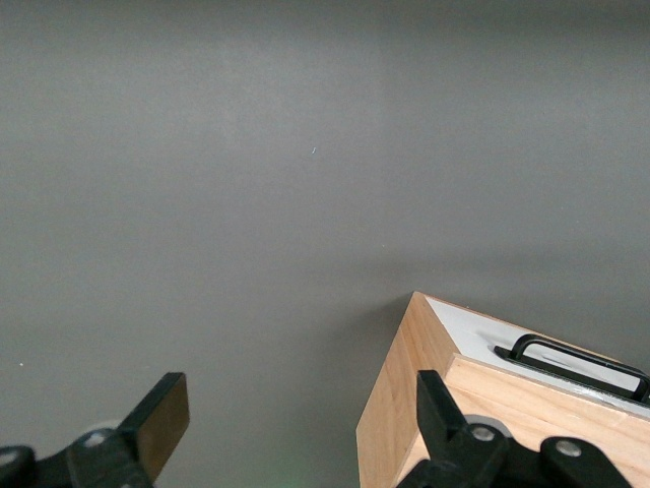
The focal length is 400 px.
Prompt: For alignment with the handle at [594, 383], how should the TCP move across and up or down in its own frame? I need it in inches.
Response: 12.5 to the right; 4.6 down

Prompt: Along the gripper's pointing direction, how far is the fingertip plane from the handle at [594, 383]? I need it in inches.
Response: 10.9

